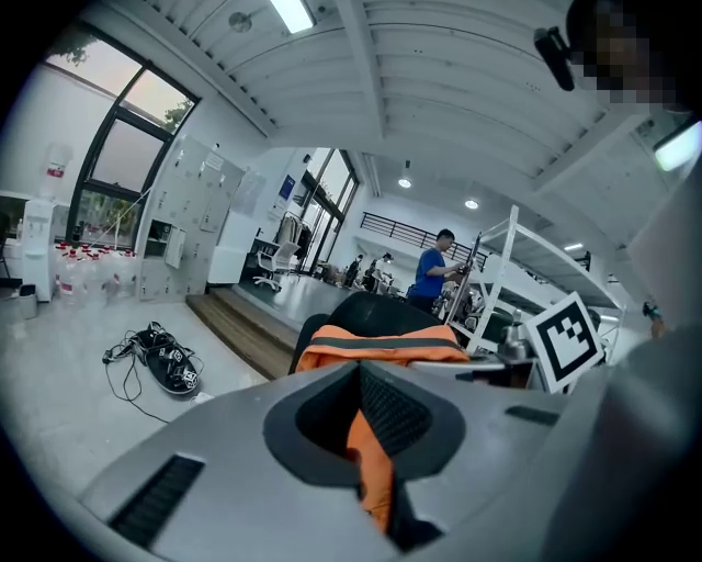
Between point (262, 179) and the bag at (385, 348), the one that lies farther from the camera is point (262, 179).
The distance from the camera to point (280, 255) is 8.7ft.
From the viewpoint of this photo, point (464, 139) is 4.3ft away.
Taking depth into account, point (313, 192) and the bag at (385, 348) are 16.7ft apart.
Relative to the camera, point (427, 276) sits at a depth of 6.2ft.
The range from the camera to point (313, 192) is 14.4ft.
